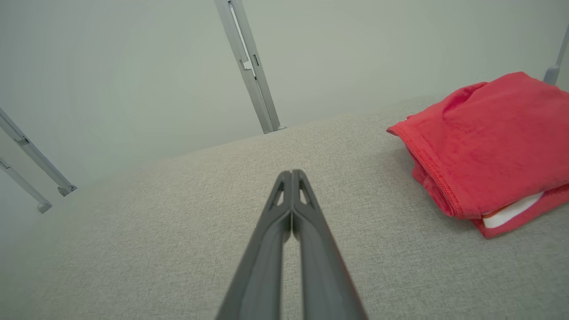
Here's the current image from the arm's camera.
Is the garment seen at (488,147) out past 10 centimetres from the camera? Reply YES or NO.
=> YES
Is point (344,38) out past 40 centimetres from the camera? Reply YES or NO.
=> YES
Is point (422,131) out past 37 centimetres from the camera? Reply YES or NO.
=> NO
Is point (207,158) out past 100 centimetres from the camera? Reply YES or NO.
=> NO
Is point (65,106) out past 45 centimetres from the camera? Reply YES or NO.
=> YES
